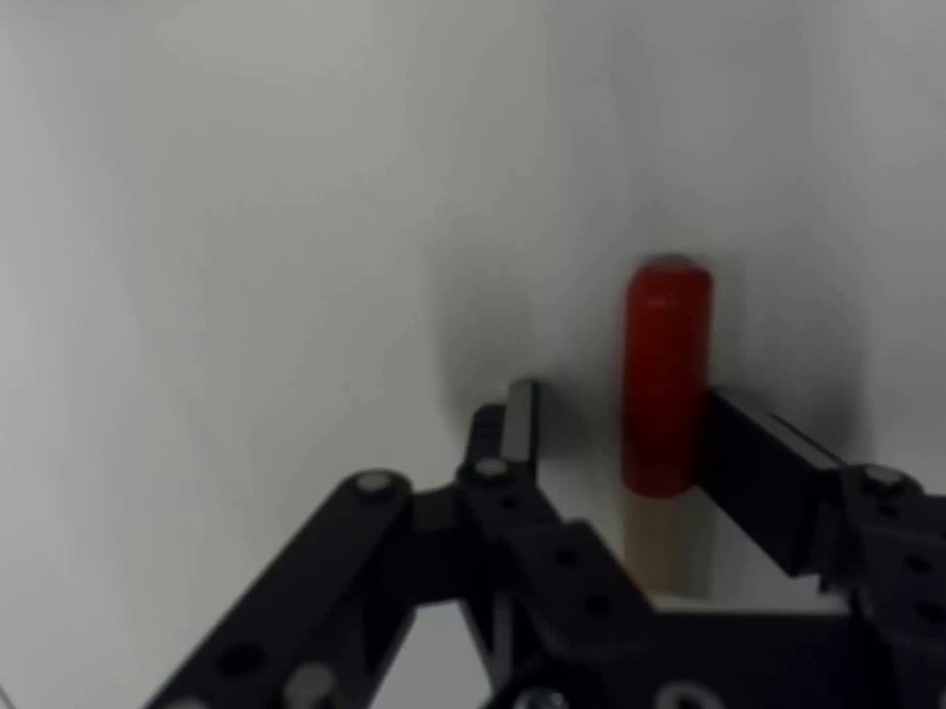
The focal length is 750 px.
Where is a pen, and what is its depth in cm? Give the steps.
Location: (667, 375)
Endpoints: (621, 422), (701, 426)
Span in pixels = sqrt((701 - 621)**2 + (426 - 422)**2) = 80 px
Actual span ~ 1.6 cm
Distance = focal length * actual span / span in pixels = 750 * 1.6 / 80 = 15.0 cm
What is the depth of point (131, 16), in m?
0.144
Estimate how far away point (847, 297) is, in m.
0.154
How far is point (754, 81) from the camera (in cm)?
14.0
